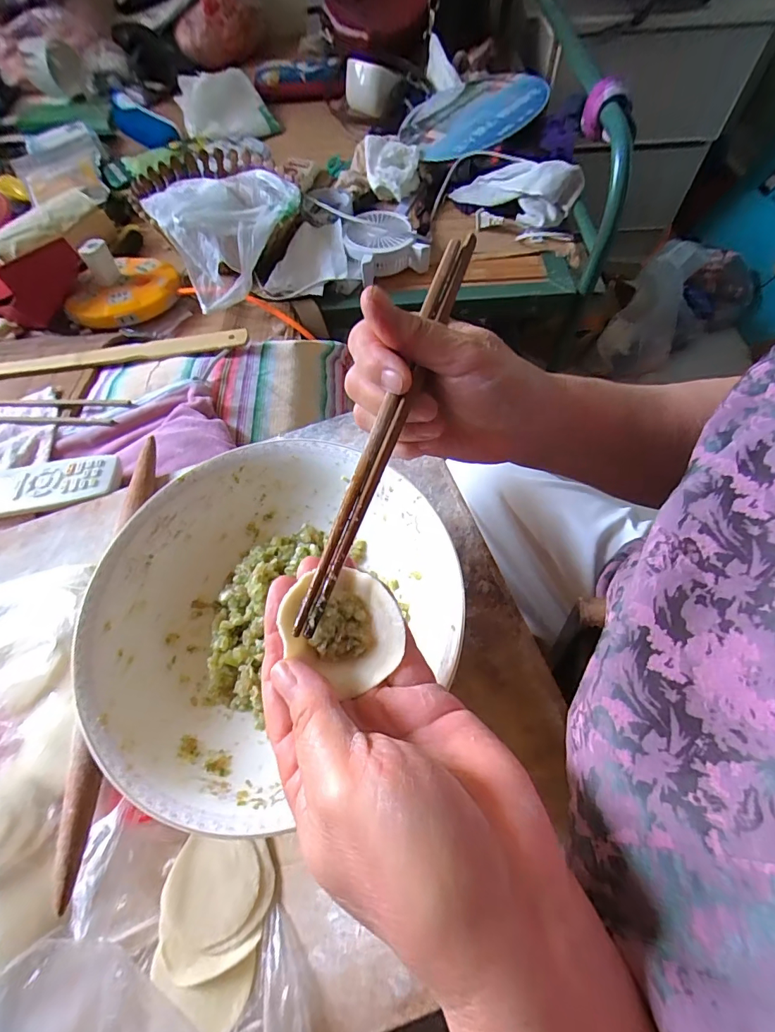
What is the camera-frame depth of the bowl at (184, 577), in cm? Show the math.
Edge pixels: (267, 440), (267, 835)
Physical size across the view ~ 25.2 cm
Size in the image = 835 - 440 = 395 px
Focal length ~ 440 px
Distance from the camera = focal length * physical size / size in the image = 440 * 25.2 / 395 = 28.1 cm
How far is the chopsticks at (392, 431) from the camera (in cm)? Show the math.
Edge pixels: (466, 237), (303, 638)
Physical size across the view ~ 21.4 cm
Size in the image = sqrt((466 - 303)**2 + (638 - 237)**2) = 433 px
Distance from the camera = focal length * physical size / size in the image = 440 * 21.4 / 433 = 21.7 cm
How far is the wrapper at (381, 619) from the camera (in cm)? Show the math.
Edge pixels: (345, 567), (345, 699)
Physical size across the view ~ 5.8 cm
Size in the image = 699 - 567 = 132 px
Distance from the camera = focal length * physical size / size in the image = 440 * 5.8 / 132 = 19.3 cm
